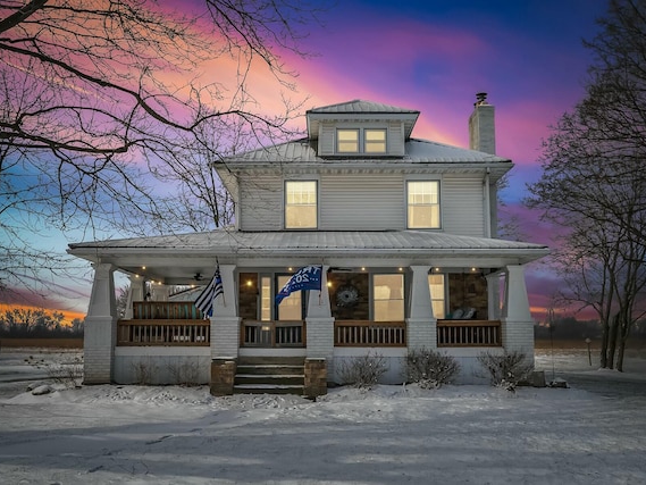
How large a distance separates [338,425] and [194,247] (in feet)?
23.5

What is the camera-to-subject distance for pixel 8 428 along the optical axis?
10368mm

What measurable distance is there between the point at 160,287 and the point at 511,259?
14.3 meters

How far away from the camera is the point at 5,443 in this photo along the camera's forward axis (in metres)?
9.11

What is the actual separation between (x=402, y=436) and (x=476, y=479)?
267 cm

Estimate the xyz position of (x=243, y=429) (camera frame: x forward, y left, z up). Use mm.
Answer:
(10568, 1411, -3326)

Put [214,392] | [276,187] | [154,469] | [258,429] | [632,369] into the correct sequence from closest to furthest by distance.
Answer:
[154,469], [258,429], [214,392], [276,187], [632,369]

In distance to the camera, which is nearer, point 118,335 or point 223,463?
point 223,463

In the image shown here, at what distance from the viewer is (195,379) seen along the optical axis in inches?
635

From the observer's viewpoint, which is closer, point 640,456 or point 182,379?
point 640,456

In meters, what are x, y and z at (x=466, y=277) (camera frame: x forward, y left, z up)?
(19.43, -4.69, -1.15)

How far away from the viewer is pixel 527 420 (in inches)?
447

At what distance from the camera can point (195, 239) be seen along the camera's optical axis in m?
17.4

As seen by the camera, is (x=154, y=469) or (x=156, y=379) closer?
(x=154, y=469)

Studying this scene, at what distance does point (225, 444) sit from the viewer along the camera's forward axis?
921 cm

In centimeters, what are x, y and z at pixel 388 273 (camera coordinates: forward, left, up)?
(1931, -214, -100)

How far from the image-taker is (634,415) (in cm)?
1213

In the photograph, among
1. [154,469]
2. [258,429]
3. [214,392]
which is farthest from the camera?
[214,392]

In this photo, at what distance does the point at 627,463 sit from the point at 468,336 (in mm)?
8998

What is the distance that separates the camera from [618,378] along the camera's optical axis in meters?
21.7

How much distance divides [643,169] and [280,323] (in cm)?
1011

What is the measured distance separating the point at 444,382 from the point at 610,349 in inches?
632

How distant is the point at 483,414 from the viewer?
40.0 feet
